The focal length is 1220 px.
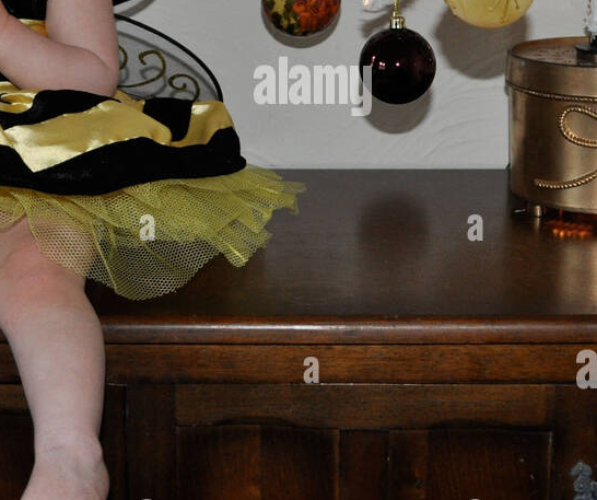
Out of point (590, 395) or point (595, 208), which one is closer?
point (590, 395)

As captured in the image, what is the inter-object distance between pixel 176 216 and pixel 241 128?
16.3 inches

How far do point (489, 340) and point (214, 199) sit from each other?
0.31m

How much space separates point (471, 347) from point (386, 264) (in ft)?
0.53

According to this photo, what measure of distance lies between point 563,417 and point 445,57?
0.58 meters

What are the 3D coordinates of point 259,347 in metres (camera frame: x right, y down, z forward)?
(-0.03, 0.08, 1.06)

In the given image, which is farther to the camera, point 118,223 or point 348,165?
point 348,165

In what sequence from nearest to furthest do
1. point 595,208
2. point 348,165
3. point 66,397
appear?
point 66,397 → point 595,208 → point 348,165

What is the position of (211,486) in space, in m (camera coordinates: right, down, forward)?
(-0.08, 0.21, 1.12)

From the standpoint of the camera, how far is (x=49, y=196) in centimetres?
111

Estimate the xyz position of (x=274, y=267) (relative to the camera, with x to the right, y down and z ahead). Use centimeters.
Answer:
(-2, 2, 119)

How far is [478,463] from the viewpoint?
110cm

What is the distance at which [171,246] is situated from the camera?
117 centimetres

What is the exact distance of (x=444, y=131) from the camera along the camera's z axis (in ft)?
5.05

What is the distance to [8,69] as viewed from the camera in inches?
45.6

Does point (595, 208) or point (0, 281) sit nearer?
point (0, 281)

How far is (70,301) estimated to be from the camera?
1.04m

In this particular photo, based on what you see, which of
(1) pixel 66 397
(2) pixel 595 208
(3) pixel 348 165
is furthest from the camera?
(3) pixel 348 165

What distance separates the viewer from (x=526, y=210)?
1346 millimetres

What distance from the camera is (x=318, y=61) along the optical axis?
1.51m

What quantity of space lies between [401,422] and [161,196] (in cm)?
30

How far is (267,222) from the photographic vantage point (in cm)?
132

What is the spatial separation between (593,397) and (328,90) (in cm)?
60
